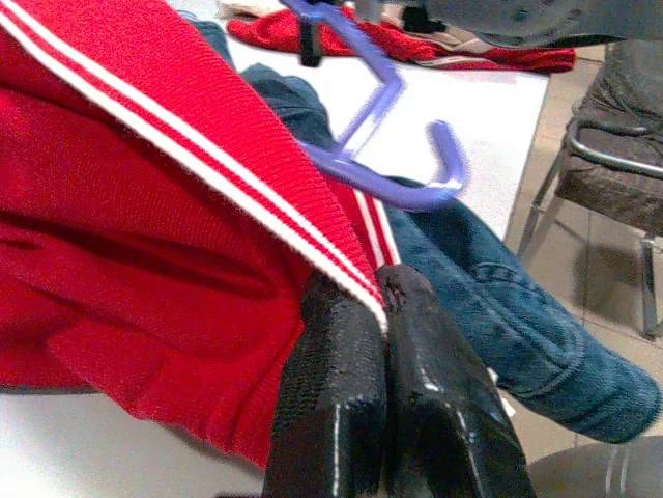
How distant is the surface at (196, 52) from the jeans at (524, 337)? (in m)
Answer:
My estimate is 0.147 m.
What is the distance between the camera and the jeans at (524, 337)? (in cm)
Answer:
The jeans at (524, 337) sits about 16.2 cm away.
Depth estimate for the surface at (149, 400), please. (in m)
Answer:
That's 0.147 m.
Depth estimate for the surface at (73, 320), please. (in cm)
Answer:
The depth is 15.8 cm.
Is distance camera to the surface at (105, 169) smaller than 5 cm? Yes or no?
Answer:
No.
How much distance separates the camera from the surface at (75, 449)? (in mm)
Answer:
Approximately 162 mm.
